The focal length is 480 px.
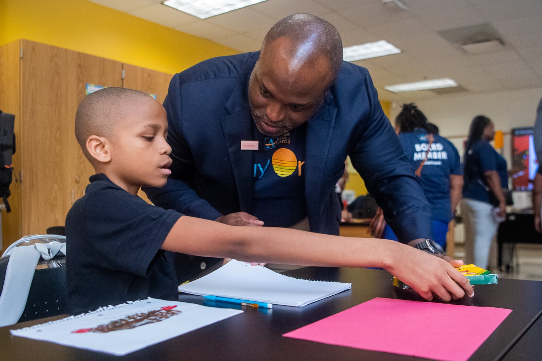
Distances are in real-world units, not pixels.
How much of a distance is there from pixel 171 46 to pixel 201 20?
51 centimetres

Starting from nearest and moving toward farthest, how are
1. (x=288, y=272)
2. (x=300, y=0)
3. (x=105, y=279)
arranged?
(x=105, y=279) → (x=288, y=272) → (x=300, y=0)

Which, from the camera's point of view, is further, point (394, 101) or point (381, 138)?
point (394, 101)

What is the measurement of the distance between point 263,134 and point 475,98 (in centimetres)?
861

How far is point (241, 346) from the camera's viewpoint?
22.9 inches

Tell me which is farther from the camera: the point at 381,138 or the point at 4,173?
the point at 4,173

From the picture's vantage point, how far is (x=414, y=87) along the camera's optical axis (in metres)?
8.42

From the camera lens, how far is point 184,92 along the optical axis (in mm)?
1377

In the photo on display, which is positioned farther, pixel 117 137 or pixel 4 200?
pixel 4 200

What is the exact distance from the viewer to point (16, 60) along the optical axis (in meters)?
3.58

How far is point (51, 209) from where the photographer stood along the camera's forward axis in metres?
3.66

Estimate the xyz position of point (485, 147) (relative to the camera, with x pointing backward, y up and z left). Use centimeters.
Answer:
(-438, 30, -195)

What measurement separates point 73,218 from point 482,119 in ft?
14.1

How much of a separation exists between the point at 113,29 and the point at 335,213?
12.9 ft

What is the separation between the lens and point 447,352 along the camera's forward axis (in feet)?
1.80

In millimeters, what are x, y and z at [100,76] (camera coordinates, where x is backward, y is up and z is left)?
(-4070, 880, 1441)

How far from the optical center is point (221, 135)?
1373mm

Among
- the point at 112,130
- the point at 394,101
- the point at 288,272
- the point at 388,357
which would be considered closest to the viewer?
the point at 388,357

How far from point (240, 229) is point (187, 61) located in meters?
5.06

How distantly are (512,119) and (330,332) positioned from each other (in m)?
9.06

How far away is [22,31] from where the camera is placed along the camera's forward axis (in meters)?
4.05

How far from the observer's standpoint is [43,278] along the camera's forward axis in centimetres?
101

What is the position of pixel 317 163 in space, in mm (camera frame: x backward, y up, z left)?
(-1363, 48, -133)
